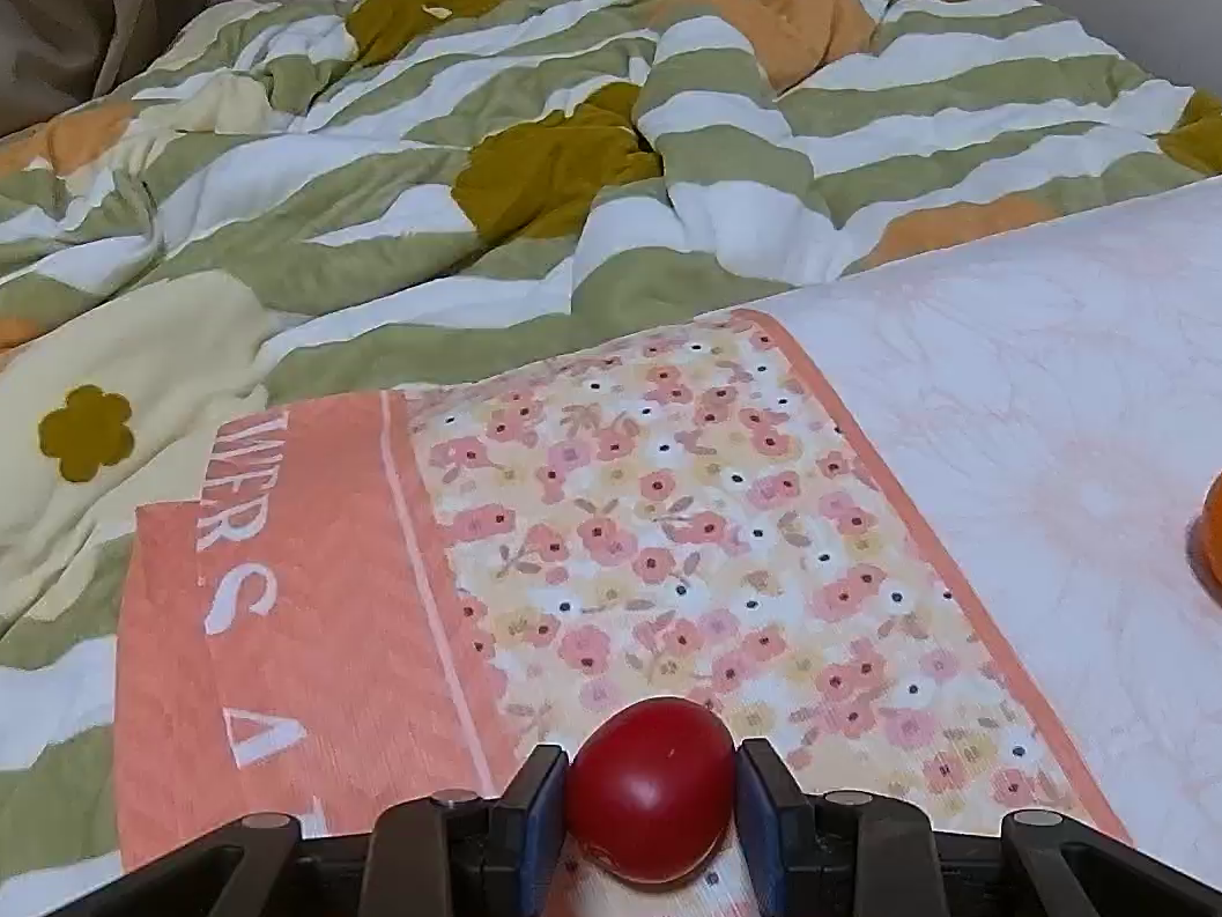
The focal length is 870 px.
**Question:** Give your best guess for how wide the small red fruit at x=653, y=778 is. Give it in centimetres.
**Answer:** About 2.8 centimetres across.

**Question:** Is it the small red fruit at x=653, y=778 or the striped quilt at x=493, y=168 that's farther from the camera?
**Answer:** The striped quilt lies farther out.

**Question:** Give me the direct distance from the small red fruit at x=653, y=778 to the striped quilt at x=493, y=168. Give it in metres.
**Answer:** I get 0.577 metres.

